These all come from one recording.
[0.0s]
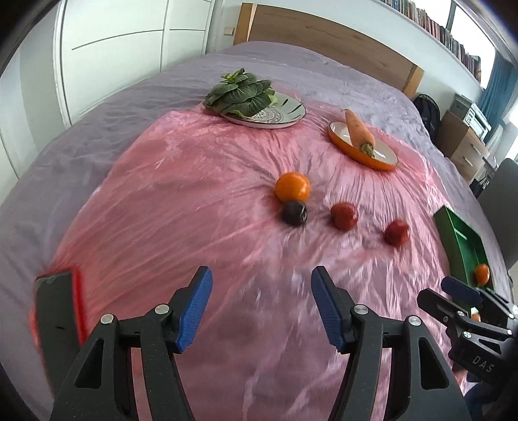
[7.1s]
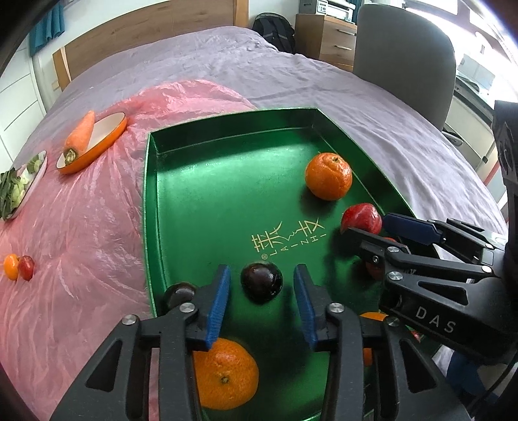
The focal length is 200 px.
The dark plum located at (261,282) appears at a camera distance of 4.6 inches.
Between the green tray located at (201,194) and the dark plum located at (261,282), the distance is 4.0 inches.
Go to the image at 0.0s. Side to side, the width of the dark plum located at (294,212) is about 1.1 inches.
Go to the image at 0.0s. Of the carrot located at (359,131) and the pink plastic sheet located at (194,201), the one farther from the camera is the carrot.
